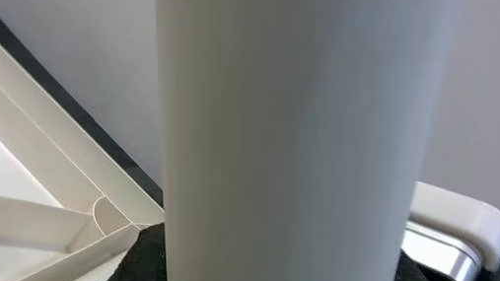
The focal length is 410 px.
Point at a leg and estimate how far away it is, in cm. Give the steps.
Location: (289, 189)
Endpoints: (166, 200), (410, 200)
Apparent size = 410 − 166 = 244 px
True size ≈ 3.5 cm
Depth = focal length × true size / apparent size = 410 × 3.5 / 244 = 5.9 cm
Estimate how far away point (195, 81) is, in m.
0.054
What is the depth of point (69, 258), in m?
0.248
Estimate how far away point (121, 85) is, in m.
0.506
